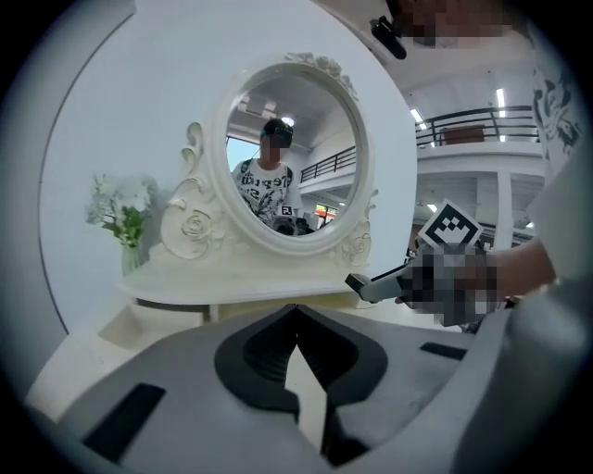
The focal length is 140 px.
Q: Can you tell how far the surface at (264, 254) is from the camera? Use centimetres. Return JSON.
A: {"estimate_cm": 37.1}
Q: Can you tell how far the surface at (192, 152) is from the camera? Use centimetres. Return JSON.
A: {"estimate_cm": 24.5}
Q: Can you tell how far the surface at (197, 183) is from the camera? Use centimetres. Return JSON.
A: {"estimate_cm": 26.6}
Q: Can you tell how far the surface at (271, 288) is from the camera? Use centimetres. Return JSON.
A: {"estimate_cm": 30.5}
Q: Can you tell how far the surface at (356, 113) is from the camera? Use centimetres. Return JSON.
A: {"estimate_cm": 38.6}
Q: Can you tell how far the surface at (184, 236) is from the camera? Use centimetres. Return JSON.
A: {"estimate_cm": 27.8}
